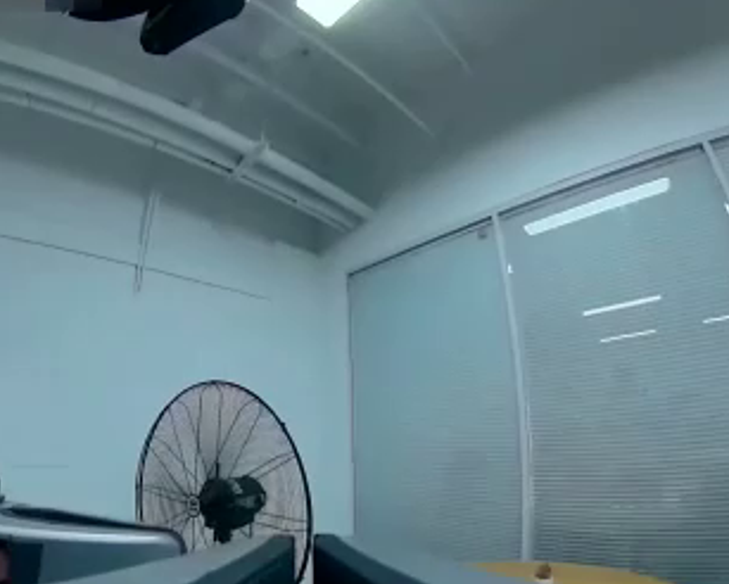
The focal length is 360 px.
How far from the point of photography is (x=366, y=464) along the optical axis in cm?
210.8

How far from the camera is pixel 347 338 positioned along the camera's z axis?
251.9cm

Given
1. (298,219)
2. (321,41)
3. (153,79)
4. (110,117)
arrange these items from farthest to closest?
1. (298,219)
2. (153,79)
3. (321,41)
4. (110,117)

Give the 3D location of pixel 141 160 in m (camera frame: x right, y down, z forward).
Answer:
(-1.371, -0.890, 1.989)

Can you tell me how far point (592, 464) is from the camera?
1.376 meters

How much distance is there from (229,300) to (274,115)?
60.77 inches

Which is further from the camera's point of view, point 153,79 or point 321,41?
point 153,79

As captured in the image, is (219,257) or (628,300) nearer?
(628,300)

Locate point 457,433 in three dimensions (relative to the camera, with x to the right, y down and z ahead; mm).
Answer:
(511, 735, 1820)

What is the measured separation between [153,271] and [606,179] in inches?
95.95

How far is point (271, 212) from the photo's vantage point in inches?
106.09

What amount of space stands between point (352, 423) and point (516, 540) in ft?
3.999

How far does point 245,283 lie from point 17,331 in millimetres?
1380

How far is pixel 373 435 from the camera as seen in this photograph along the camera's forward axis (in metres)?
2.145

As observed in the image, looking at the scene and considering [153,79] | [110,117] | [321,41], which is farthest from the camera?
[153,79]

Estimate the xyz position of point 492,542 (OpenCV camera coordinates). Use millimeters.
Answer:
(685, 1203, 1507)

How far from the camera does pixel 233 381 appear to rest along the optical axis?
1.993 m

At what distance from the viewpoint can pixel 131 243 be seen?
178.5 centimetres

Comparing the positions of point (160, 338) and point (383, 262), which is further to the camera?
point (383, 262)

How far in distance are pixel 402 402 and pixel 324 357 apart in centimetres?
74.2

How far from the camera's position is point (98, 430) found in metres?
1.340

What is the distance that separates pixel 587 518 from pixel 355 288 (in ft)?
6.412

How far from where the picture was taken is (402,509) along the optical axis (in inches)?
73.34
